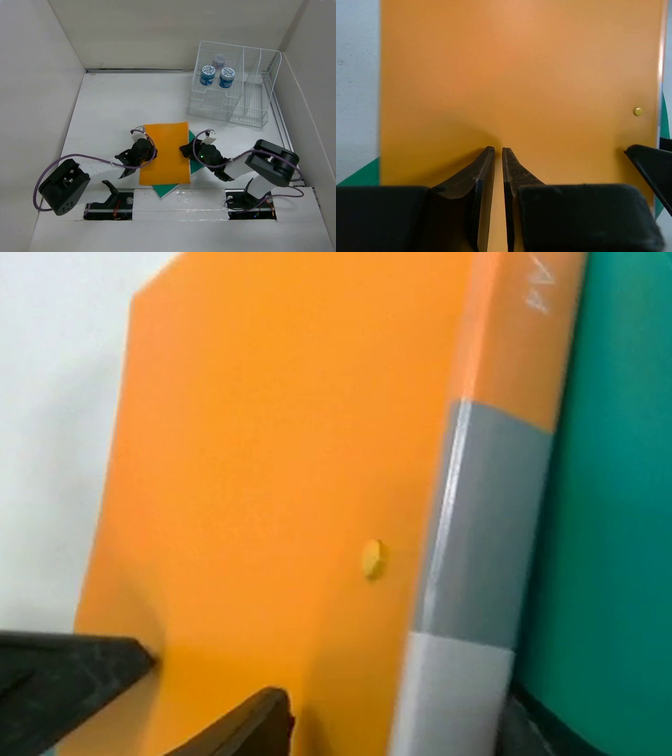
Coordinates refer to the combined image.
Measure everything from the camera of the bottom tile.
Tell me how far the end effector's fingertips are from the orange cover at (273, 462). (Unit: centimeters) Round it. Estimated at 8 cm.
